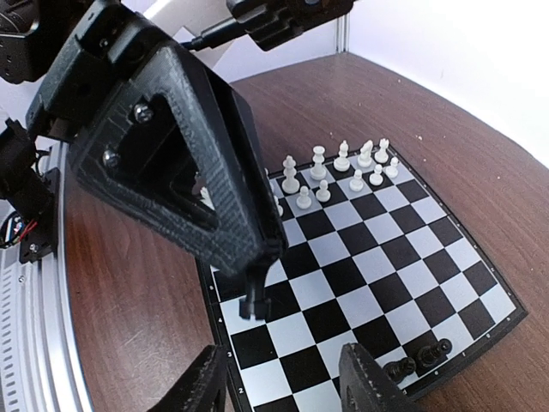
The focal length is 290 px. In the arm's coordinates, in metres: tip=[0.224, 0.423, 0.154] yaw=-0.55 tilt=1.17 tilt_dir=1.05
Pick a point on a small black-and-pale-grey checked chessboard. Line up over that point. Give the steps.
Small black-and-pale-grey checked chessboard: pixel (382, 272)
Spot straight below the gripper: (294, 394)
Error right in the image ≈ 0.083 m
Error up in the image ≈ 0.101 m
Image right, in the arm's axes = (cos(yaw), sin(yaw)) = (cos(-0.55), sin(-0.55)) = (0.853, -0.523)
Image up, in the arm's axes = (-sin(yaw), cos(yaw)) = (0.523, 0.853)
Move = error right × image right + error up × image up = 0.083 × (0.853, -0.523) + 0.101 × (0.523, 0.853) = (0.124, 0.043) m
New position = tip + move = (0.224, 0.423) + (0.124, 0.043) = (0.348, 0.466) m
Distance to move = √(0.124² + 0.043²) = 0.131 m
Lined up before the move (within 0.02 m)? 0.131 ≥ 0.02, so no
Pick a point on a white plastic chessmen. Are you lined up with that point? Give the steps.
White plastic chessmen: pixel (319, 171)
Spot straight below the gripper: (294, 394)
Error right in the image ≈ 0.038 m
Error up in the image ≈ 0.229 m
Image right, in the arm's axes = (cos(yaw), sin(yaw)) = (cos(-0.55), sin(-0.55)) = (0.853, -0.523)
Image up, in the arm's axes = (-sin(yaw), cos(yaw)) = (0.523, 0.853)
Move = error right × image right + error up × image up = 0.038 × (0.853, -0.523) + 0.229 × (0.523, 0.853) = (0.152, 0.175) m
New position = tip + move = (0.224, 0.423) + (0.152, 0.175) = (0.376, 0.598) m
Distance to move = √(0.152² + 0.175²) = 0.232 m
Lined up (within 0.02 m)? 0.232 ≥ 0.02, so no
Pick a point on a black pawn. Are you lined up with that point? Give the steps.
Black pawn: pixel (399, 369)
Spot straight below the gripper: (294, 394)
Error right in the image ≈ 0.073 m
Error up in the image ≈ 0.007 m
Image right, in the arm's axes = (cos(yaw), sin(yaw)) = (cos(-0.55), sin(-0.55)) = (0.853, -0.523)
Image up, in the arm's axes = (-sin(yaw), cos(yaw)) = (0.523, 0.853)
Move = error right × image right + error up × image up = 0.073 × (0.853, -0.523) + 0.007 × (0.523, 0.853) = (0.066, -0.032) m
New position = tip + move = (0.224, 0.423) + (0.066, -0.032) = (0.290, 0.391) m
Distance to move = √(0.066² + (-0.032)²) = 0.073 m
Lined up (within 0.02 m)? 0.073 ≥ 0.02, so no
